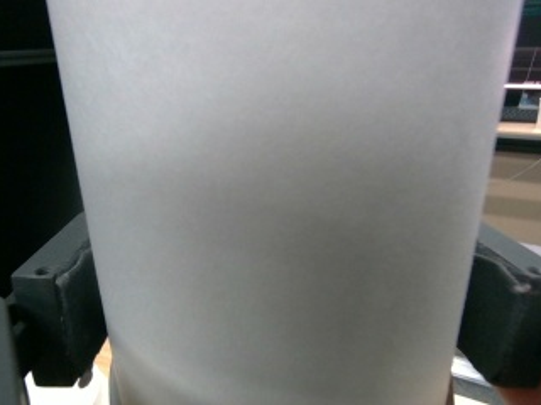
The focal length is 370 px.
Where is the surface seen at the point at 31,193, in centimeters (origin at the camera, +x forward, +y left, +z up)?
(100.9, 69.6, 2.7)

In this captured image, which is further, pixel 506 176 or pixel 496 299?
pixel 506 176

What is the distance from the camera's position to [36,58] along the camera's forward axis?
970 mm

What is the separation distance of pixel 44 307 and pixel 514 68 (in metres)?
1.85

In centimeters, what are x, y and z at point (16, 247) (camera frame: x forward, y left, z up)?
(98.8, 72.8, -12.8)

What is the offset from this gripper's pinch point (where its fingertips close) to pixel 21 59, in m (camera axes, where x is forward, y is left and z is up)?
(0.819, 0.672, 0.394)

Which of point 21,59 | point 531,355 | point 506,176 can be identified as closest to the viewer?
point 531,355

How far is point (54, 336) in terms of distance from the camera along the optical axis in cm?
6.5

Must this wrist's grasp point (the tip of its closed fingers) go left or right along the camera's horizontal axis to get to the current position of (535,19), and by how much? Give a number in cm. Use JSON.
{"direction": "right", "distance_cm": 98.6}

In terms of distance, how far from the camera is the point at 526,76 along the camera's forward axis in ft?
5.00

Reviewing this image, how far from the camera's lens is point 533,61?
4.932ft

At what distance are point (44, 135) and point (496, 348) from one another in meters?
1.21

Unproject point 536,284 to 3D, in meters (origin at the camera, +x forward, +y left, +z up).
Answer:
(0.067, -0.046, -0.014)

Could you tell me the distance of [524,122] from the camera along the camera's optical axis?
139.3cm

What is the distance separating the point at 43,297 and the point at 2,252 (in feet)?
3.74

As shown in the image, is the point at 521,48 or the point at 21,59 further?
the point at 521,48

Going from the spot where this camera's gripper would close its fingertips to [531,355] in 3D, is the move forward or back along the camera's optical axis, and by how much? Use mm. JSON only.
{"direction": "back", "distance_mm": 41}

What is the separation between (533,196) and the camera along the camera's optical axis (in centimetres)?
137.6

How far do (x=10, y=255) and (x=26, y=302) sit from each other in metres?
1.15

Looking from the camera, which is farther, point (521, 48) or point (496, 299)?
point (521, 48)

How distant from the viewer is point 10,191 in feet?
3.12

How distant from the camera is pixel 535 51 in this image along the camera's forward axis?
4.894 feet

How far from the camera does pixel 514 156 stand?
1.34m

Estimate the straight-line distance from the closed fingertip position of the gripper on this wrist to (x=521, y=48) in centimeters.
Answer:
178.8

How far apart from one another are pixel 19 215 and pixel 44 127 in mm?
266

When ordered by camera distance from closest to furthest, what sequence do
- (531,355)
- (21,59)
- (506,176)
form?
(531,355) → (21,59) → (506,176)
